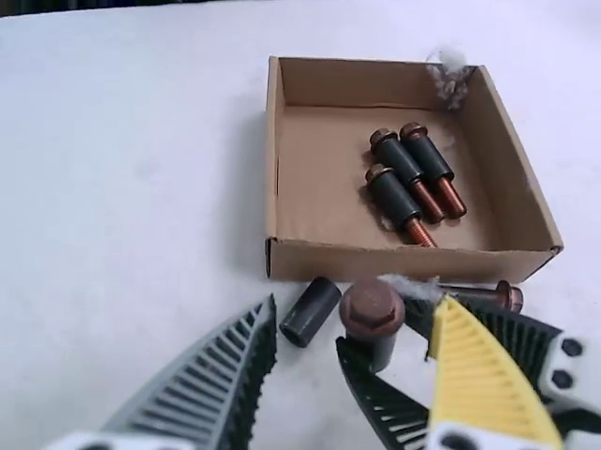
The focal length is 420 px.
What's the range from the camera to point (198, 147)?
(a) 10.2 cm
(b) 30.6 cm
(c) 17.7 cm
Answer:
b
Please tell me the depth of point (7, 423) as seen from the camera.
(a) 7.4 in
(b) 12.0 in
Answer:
a
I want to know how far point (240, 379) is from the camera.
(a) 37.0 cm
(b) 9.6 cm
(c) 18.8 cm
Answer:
b
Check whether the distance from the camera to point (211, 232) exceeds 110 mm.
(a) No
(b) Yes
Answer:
b
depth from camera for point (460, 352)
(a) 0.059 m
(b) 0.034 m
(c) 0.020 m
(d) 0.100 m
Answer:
d
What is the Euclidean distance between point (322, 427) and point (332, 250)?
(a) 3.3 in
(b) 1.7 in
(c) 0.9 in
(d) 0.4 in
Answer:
a
